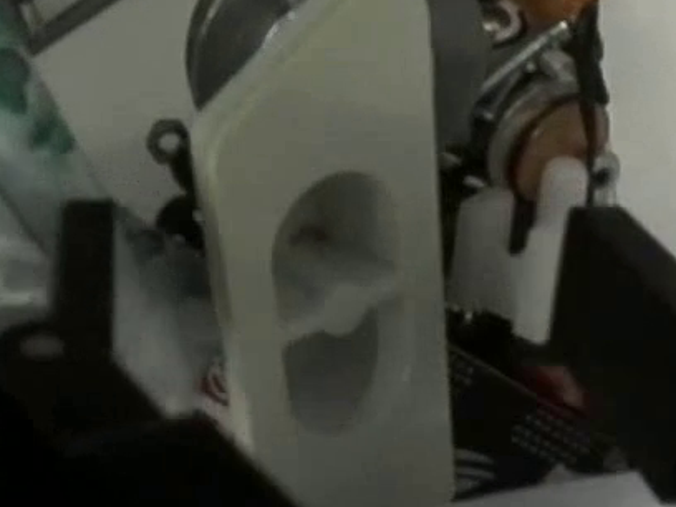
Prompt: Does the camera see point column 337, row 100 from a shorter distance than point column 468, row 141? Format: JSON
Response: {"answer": true}

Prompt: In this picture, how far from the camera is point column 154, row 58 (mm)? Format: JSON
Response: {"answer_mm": 182}

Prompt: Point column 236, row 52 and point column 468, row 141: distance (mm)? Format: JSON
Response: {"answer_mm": 40}

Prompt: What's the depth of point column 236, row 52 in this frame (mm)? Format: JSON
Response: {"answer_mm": 181}

